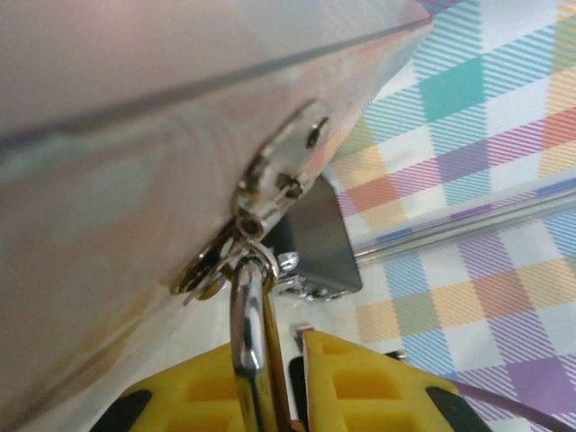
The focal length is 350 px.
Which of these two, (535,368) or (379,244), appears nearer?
(535,368)

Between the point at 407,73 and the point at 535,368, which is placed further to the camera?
the point at 535,368

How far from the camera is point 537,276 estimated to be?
71.0cm

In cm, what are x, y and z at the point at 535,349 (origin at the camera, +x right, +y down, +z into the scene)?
(47.4, 24.8, 65.4)

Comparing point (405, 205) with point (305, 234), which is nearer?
point (305, 234)

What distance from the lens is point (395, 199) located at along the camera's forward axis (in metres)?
0.736

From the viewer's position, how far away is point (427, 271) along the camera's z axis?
0.819 m

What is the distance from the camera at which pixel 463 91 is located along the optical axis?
0.526 meters

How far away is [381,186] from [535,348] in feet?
1.369

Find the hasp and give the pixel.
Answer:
[286,157]

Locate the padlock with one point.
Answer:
(248, 346)

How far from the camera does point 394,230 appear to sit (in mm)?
836

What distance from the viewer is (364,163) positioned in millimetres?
640

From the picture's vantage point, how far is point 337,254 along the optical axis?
0.515 meters

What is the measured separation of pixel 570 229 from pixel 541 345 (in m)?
0.249

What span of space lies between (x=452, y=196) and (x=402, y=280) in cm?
22.7

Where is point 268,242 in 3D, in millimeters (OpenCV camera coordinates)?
(-14, 26, 361)

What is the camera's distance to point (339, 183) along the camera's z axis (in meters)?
0.676

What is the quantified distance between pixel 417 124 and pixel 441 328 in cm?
43.9
